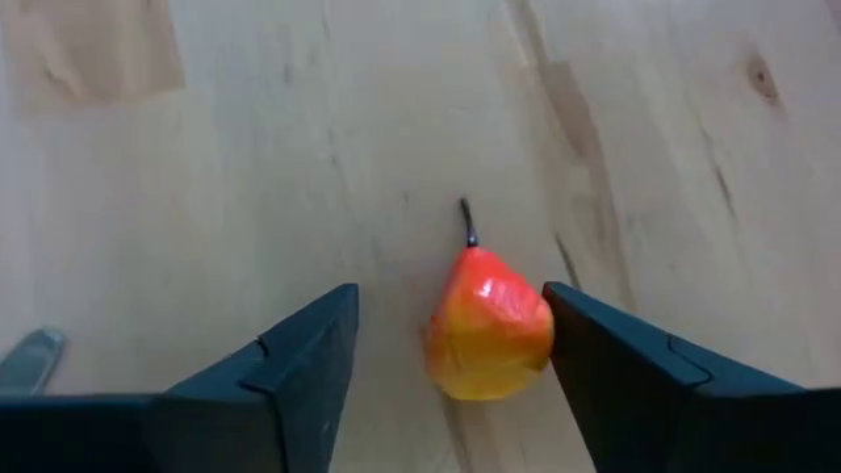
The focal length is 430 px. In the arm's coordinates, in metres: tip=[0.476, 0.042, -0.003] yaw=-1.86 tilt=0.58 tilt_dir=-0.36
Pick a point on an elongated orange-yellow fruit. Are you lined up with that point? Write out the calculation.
Elongated orange-yellow fruit: at (492, 327)
Where the gripper would land: (459, 306)
Gap right in the picture ~ 0.004 m
Gap up in the picture ~ -0.005 m
Picture right, in the arm's axes = (cos(yaw), sin(yaw)) = (cos(-1.86), sin(-1.86)) = (-0.285, -0.958)
Picture up, in the arm's axes = (-sin(yaw), cos(yaw)) = (0.958, -0.285)
Move = gap right * picture right + gap up * picture up = 0.004 * (-0.285, -0.958) + (-0.005) * (0.958, -0.285) = (-0.006, -0.002) m
Target = tip + move = (0.476, 0.042) + (-0.006, -0.002) = (0.470, 0.040) m
Distance to move = sqrt((-0.006)**2 + (-0.002)**2) = 0.006 m
Lined up (within 0.02 m)? 0.006 < 0.02, so yes
